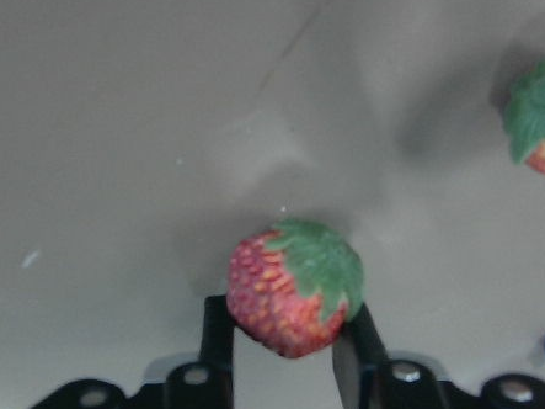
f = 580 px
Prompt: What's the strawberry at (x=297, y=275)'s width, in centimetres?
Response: 3.1 centimetres.

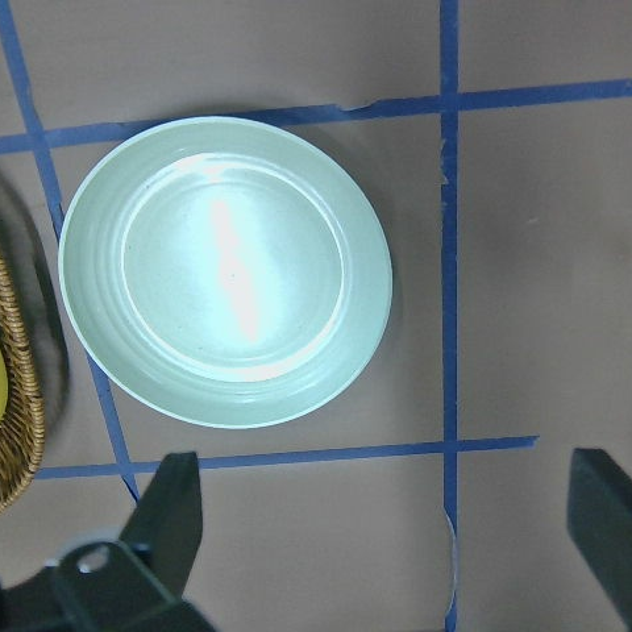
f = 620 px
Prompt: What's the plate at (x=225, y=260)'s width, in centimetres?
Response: 19.5 centimetres.

